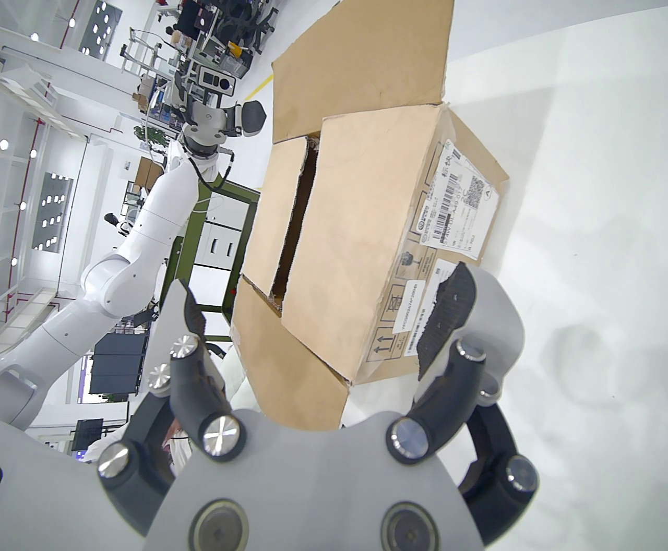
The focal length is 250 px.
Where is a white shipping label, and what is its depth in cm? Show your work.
Position in the image: (460, 205)
Endpoints: (445, 249), (474, 166)
Size in the image = sqrt((474 - 445)^2 + (249 - 166)^2) = 88 px
Physical size ≈ 7.8 cm
Distance from the camera = focal length * physical size / size in the image = 250 * 7.8 / 88 = 22.2 cm
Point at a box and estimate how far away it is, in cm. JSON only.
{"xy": [381, 190], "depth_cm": 20.6}
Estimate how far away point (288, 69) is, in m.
0.336
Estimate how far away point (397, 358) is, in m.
0.236
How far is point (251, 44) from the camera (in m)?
3.614
